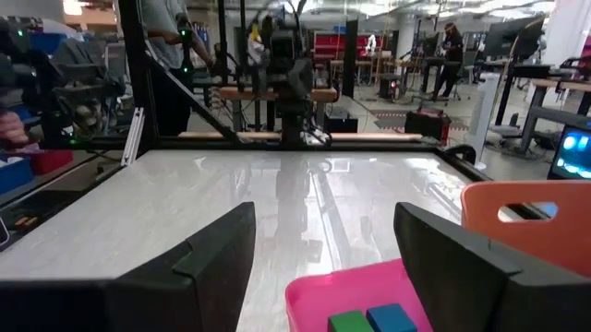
> Figure out whether the spot at (525, 29) or the spot at (45, 261) is nearer the camera.
The spot at (45, 261).
> Please determine whether the spot at (447, 214) is closer to the camera than the spot at (542, 188). True or false?
False.
> Is the camera more than 170 cm away from the spot at (520, 43)? True or false?
True.
> Which sits in front relative to the camera, the spot at (35, 155) or the spot at (368, 246)?
The spot at (368, 246).
